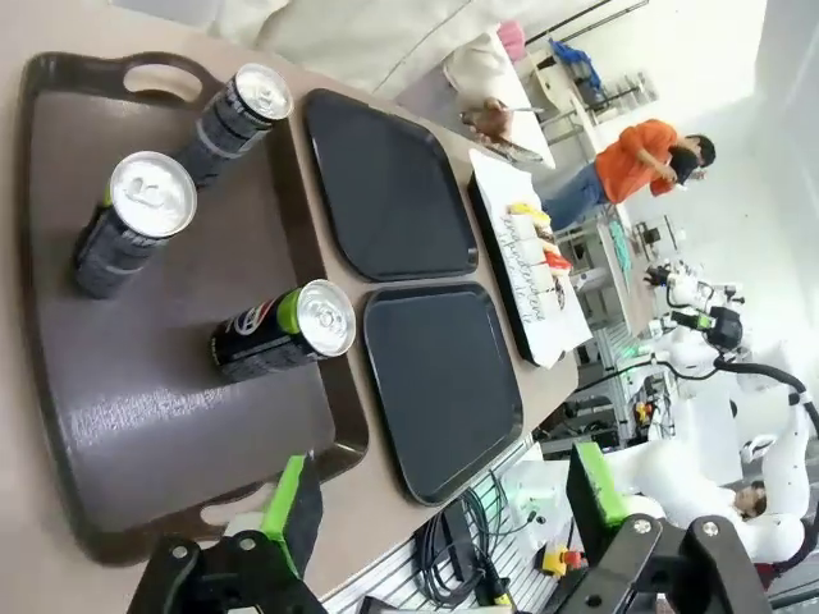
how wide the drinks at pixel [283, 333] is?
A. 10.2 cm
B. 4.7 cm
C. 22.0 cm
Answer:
B. 4.7 cm
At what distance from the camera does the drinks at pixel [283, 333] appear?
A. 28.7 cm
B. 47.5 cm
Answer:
A. 28.7 cm
